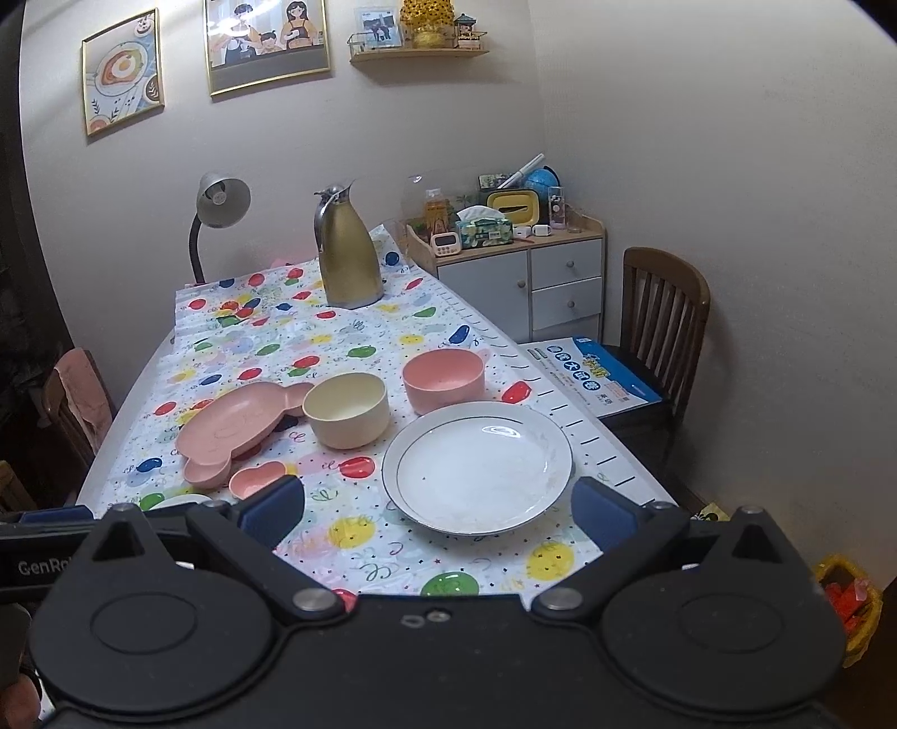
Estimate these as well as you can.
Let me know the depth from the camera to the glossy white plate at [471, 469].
18.0 in
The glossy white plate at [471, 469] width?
7.8 in
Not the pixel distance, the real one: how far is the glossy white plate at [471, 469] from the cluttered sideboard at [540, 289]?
36.2 in
